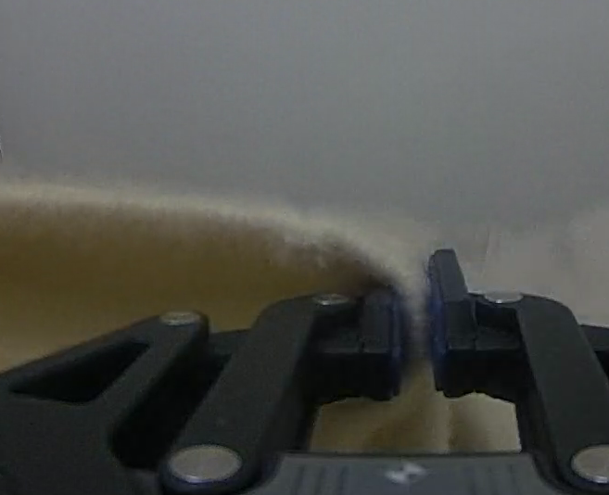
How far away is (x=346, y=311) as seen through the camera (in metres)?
0.11

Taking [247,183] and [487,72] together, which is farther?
[247,183]

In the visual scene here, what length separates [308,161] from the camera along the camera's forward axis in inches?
41.14

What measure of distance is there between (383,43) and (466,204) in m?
0.26

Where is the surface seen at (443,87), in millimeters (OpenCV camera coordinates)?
(188, -216, 907)

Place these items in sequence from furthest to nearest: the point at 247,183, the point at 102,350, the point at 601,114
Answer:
the point at 247,183, the point at 601,114, the point at 102,350

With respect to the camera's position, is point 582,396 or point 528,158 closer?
point 582,396

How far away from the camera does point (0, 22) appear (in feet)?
3.76

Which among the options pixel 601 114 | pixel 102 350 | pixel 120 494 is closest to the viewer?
pixel 120 494

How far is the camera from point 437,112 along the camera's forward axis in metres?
0.93

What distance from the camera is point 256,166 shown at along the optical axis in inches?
42.66

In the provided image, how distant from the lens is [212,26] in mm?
990

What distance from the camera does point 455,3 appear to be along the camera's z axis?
2.760 ft

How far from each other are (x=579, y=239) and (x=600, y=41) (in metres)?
0.43

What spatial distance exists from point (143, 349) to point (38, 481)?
3.2cm

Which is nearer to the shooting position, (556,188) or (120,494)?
(120,494)

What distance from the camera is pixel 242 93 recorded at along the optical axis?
1.03 metres

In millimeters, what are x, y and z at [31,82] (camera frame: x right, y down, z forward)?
(-513, -279, 1184)

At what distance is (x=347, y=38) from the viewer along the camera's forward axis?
0.92 meters

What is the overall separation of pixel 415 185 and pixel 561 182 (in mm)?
212

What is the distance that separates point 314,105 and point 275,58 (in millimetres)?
89

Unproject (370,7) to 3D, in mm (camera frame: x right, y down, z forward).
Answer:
(86, -321, 887)

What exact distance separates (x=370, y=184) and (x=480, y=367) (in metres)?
0.94
